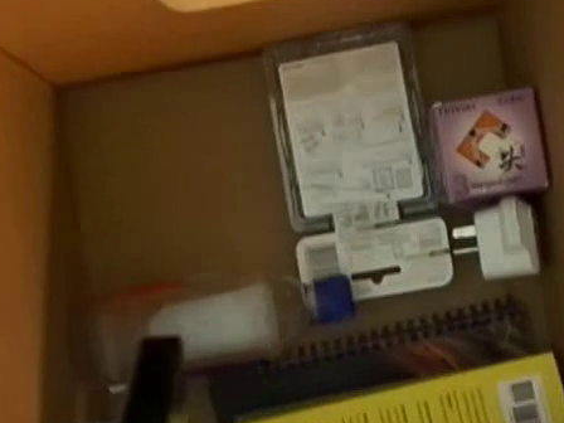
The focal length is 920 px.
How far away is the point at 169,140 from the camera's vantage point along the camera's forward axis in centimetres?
64.3

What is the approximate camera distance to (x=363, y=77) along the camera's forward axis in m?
0.616

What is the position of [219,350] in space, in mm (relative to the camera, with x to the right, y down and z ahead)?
(-39, 88, 577)

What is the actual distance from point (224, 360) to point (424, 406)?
131mm

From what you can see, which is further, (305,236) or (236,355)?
(305,236)

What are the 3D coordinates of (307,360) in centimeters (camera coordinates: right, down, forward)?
(1.7, 10.1, 61.9)

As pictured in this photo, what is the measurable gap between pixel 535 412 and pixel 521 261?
97mm

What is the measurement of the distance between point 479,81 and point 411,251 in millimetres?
125

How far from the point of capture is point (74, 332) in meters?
0.584

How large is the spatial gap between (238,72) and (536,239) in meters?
0.230

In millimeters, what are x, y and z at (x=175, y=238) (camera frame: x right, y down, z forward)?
(-74, 19, 638)

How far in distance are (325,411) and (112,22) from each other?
271 millimetres

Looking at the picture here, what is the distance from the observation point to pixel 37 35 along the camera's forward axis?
0.518m

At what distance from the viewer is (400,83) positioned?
61.4cm

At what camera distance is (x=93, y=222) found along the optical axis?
0.640 metres

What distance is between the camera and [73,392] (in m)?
0.564

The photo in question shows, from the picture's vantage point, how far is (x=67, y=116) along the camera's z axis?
0.647 m

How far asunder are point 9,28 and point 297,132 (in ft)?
0.656

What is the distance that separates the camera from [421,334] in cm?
61.8
